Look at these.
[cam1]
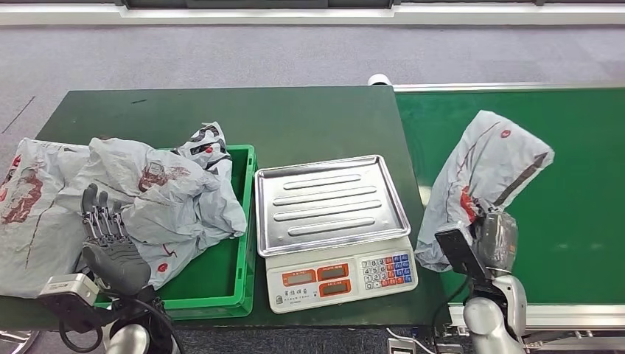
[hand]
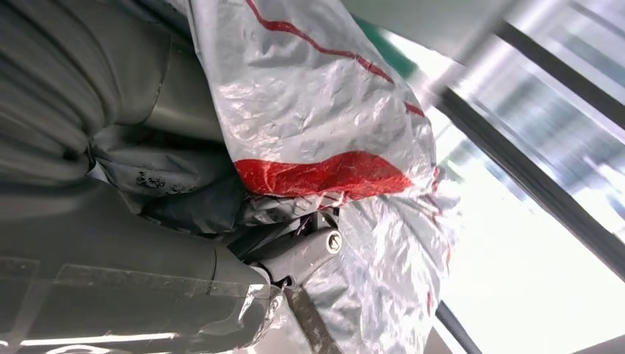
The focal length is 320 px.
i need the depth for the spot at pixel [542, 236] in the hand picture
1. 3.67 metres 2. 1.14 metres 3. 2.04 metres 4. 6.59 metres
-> 3
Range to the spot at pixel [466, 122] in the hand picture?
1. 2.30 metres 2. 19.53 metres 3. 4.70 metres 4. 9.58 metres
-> 1
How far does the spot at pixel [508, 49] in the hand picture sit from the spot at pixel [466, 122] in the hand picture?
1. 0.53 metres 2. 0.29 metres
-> 1
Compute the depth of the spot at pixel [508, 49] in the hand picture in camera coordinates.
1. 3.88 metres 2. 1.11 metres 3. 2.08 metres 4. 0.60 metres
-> 3
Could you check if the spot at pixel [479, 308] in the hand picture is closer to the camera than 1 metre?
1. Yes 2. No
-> 2
